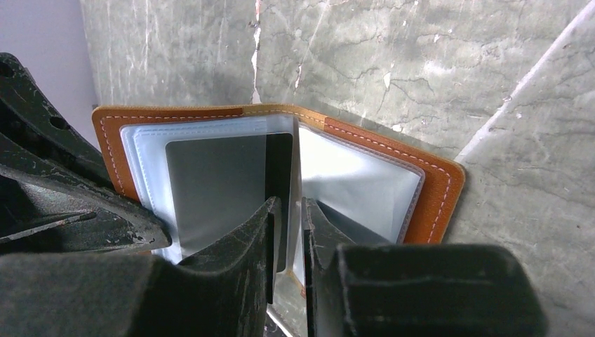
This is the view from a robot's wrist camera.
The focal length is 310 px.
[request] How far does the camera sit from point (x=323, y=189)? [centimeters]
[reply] 14.0
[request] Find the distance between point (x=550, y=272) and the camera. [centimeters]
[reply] 8.5
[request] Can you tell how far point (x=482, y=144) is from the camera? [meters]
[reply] 0.091
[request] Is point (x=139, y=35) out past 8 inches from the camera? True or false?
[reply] True.
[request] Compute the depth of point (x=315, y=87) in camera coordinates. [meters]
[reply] 0.137
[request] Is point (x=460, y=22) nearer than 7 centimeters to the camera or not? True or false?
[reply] False.
